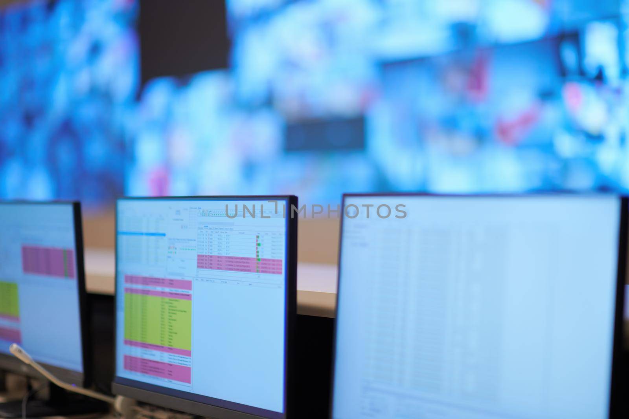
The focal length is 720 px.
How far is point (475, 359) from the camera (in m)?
1.154
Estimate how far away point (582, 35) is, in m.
1.767
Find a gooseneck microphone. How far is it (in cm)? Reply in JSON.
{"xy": [54, 379], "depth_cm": 164.7}
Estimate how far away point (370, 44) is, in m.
2.112
